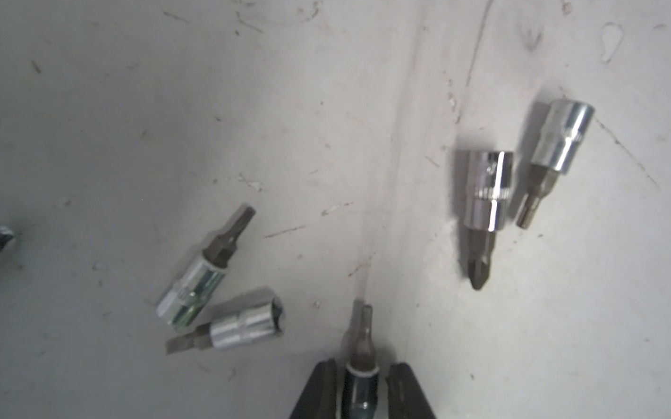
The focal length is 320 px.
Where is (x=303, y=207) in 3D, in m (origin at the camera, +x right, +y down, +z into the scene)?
(-0.009, -0.001, 0.094)

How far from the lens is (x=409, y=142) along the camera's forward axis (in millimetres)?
90

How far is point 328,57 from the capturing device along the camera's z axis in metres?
0.09

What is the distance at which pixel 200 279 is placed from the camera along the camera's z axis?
0.290 ft

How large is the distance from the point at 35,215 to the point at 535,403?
0.522 ft

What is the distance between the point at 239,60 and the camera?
0.09 metres

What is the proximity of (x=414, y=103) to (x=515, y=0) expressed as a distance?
0.04 meters

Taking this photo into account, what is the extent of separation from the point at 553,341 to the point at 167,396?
12.1cm

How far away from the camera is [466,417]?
0.330ft

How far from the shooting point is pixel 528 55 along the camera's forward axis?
0.277 ft

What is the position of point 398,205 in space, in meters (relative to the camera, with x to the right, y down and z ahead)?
(0.019, -0.001, 0.092)

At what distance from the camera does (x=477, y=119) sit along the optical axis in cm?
8.8

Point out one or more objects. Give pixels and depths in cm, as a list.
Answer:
- desktop [583, 338]: 9.5 cm

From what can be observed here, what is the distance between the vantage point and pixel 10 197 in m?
0.10

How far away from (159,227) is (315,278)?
0.05 metres
